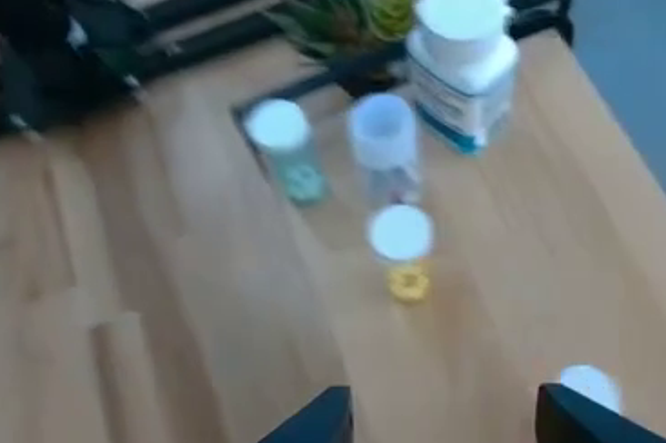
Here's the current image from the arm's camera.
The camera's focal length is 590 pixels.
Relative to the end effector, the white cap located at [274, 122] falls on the left.
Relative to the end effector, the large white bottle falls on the right.
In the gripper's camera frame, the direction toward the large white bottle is up.
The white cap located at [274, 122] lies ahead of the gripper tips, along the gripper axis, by nineteen centimetres.
